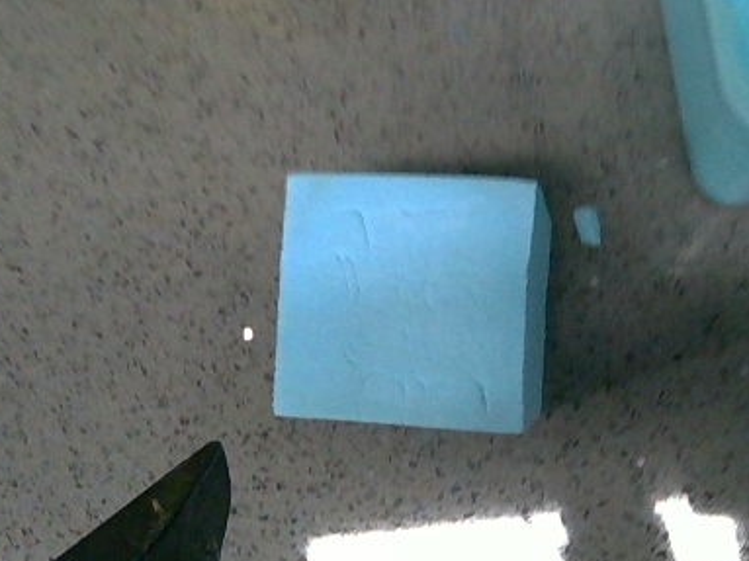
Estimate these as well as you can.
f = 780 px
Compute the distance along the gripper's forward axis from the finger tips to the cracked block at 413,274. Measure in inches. Approximately 3.3 inches
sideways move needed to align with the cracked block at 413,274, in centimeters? 2.2 centimeters left
